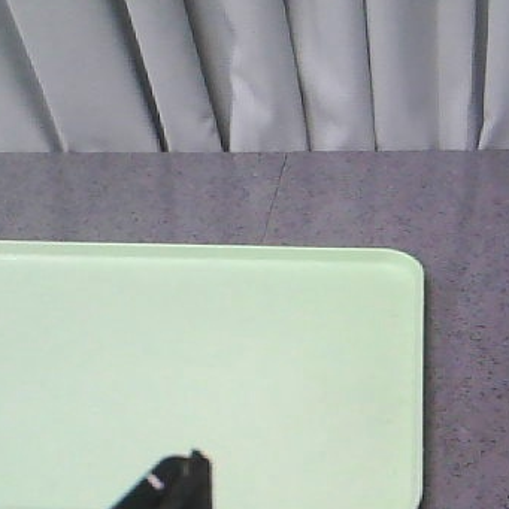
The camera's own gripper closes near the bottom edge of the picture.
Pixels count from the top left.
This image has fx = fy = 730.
Robot, is the green tray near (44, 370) under 7.2 inches from your finger tips? (yes/no) -> no
